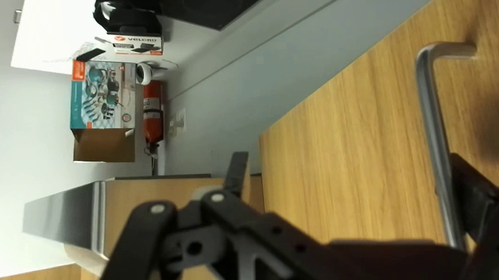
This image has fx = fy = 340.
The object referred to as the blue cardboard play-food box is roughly 42 centimeters long.
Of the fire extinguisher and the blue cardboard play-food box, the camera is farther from the fire extinguisher.
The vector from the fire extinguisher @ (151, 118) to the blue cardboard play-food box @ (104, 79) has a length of 32 centimeters.
